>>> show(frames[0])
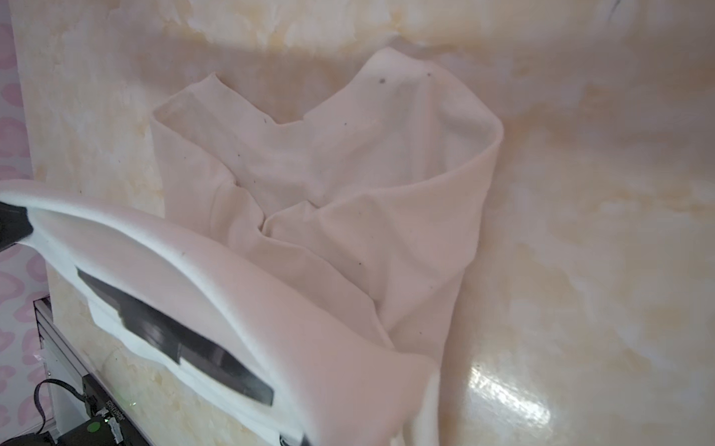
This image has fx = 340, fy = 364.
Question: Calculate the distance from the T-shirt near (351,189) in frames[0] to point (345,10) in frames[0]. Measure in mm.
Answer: 88 millimeters.

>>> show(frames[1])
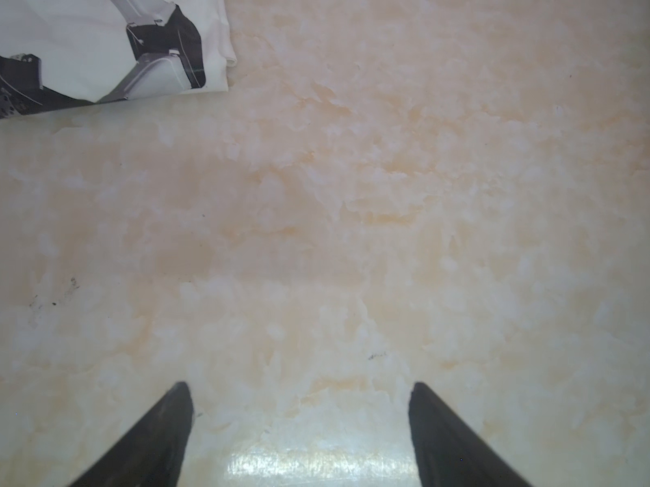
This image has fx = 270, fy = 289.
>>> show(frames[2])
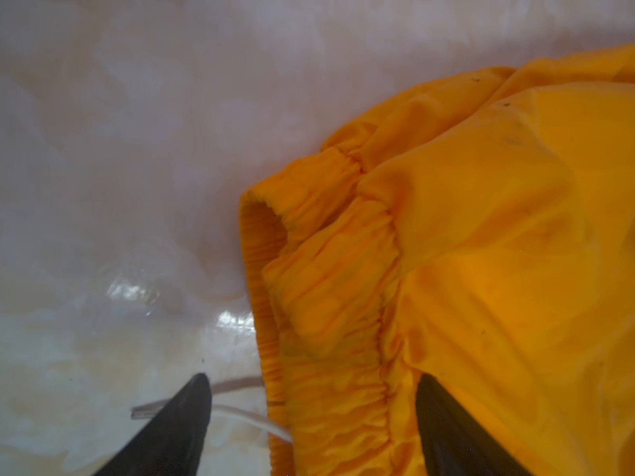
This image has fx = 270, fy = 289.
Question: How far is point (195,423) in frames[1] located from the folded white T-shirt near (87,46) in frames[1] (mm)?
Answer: 309 millimeters.

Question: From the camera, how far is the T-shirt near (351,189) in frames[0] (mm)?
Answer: 191 millimeters.

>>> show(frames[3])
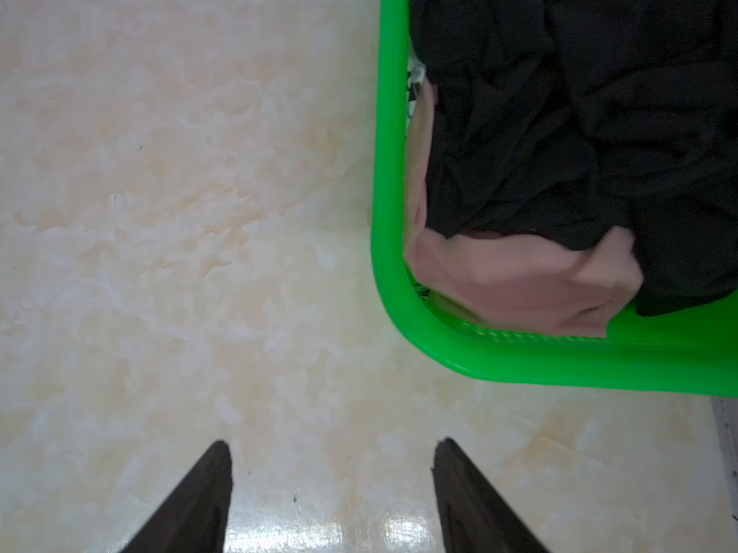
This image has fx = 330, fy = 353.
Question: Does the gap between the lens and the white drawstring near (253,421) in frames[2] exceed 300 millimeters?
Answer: No.

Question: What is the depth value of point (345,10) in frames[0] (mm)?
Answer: 183 millimeters.

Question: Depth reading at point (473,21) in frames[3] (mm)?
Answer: 191 millimeters.

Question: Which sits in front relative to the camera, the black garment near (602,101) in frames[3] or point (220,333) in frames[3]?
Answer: The black garment near (602,101) in frames[3].

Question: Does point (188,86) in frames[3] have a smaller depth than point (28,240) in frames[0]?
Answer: No.

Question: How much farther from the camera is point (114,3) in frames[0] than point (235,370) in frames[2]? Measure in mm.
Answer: 160 millimeters.

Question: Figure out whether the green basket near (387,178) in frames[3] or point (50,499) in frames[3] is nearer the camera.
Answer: The green basket near (387,178) in frames[3].

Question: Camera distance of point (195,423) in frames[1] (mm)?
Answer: 211 millimeters.

